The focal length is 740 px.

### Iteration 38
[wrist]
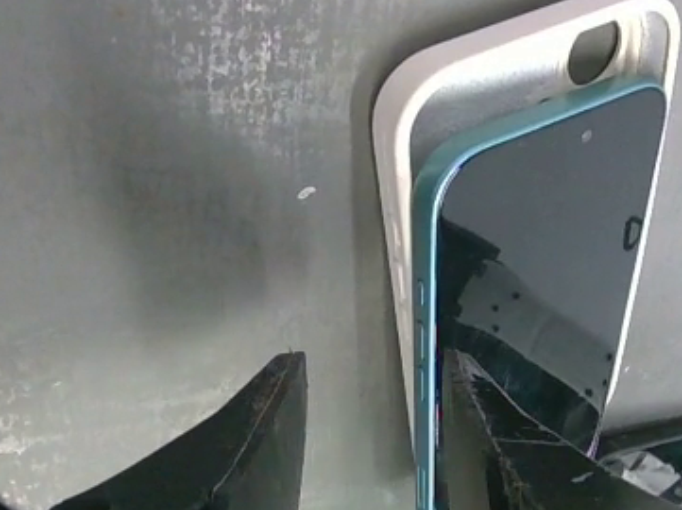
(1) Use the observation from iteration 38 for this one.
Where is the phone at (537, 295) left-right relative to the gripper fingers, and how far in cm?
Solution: Estimate: 4.1 cm to the right.

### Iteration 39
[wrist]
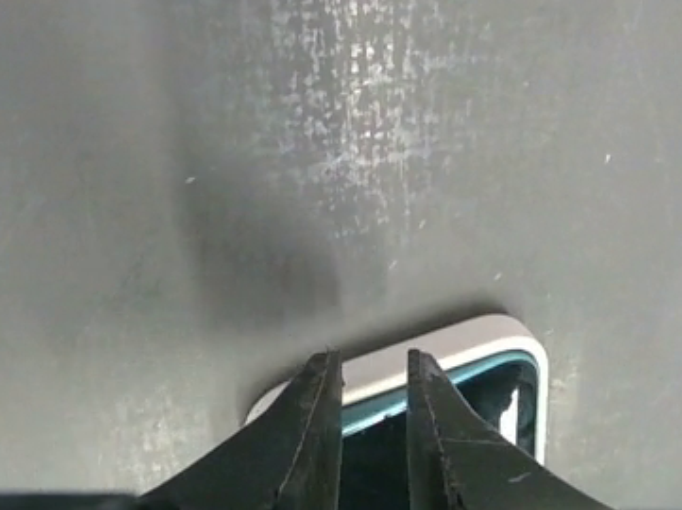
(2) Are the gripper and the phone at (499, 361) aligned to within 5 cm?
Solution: Yes
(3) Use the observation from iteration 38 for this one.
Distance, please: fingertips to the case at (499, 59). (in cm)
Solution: About 6.9 cm straight-line.
